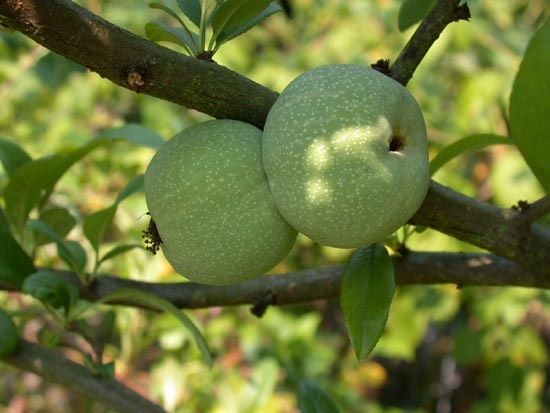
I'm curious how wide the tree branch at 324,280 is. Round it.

I'd estimate 1cm.

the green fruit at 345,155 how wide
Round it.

Maybe 6cm.

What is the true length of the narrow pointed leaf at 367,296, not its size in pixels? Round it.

I'd put the narrow pointed leaf at 367,296 at 4cm.

